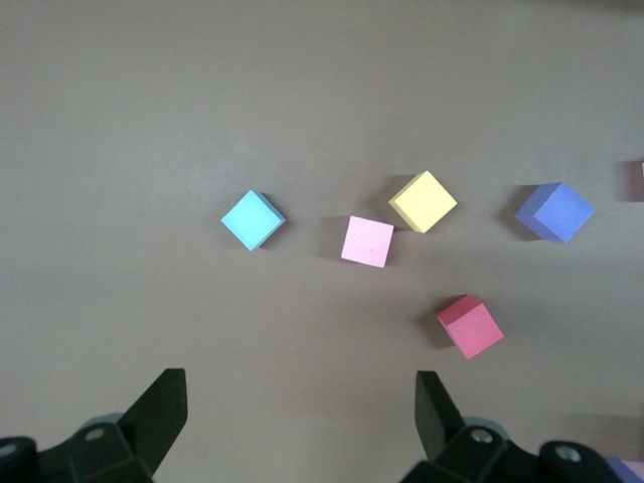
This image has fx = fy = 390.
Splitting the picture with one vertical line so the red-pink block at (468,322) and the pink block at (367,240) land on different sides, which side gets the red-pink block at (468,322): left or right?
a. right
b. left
a.
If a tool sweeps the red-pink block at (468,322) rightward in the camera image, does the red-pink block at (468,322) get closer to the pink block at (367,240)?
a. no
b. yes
a.
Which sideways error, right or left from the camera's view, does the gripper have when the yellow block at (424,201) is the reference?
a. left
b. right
a.
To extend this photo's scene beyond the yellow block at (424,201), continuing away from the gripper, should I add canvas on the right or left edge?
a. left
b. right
b.
